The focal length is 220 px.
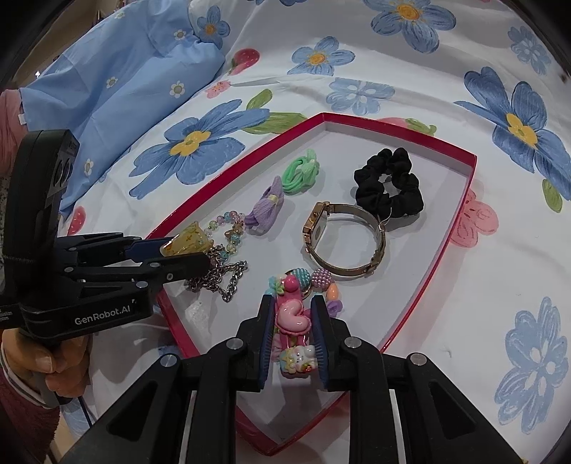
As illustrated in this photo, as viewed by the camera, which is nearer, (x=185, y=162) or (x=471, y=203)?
(x=471, y=203)

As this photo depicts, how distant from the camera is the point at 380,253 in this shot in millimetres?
138

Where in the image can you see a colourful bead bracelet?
(314, 280)

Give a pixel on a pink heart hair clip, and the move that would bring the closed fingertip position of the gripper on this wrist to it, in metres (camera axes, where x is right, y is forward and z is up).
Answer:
(293,321), offset (0.000, -0.013, -0.006)

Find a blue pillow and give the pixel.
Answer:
(118, 75)

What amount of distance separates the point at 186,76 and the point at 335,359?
0.693 m

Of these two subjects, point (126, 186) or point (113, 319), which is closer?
point (113, 319)

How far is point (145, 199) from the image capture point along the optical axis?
0.261 meters

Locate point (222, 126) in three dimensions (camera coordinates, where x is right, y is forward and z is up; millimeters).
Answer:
(-119, 333, 207)

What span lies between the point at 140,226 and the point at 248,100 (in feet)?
1.053

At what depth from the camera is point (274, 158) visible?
246 mm

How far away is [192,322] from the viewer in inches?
5.92

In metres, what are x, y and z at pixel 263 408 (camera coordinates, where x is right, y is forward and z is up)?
(-0.016, 0.103, -0.096)

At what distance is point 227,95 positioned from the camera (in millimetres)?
409

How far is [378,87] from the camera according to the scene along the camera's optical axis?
266 mm

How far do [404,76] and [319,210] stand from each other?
0.352 m

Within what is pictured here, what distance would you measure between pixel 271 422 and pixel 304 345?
53 millimetres

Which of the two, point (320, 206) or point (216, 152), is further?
point (216, 152)

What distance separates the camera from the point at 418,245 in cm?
14.3

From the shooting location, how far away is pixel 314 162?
0.678 ft
